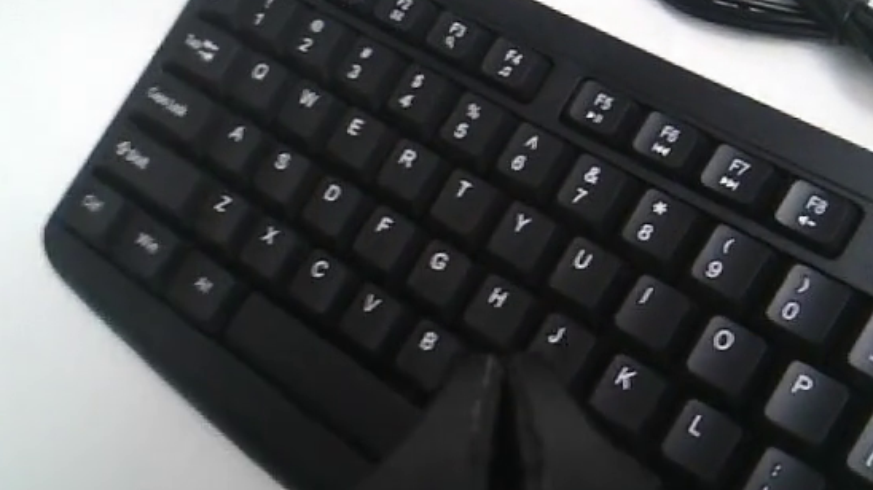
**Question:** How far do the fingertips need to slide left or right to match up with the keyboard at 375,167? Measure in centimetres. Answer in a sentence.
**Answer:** It comes to 3.3 centimetres to the left.

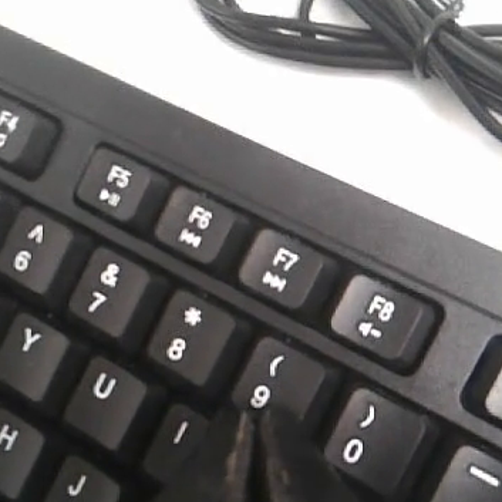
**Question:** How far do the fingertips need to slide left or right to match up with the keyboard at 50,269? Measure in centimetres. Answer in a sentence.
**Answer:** It comes to 4.1 centimetres to the left.

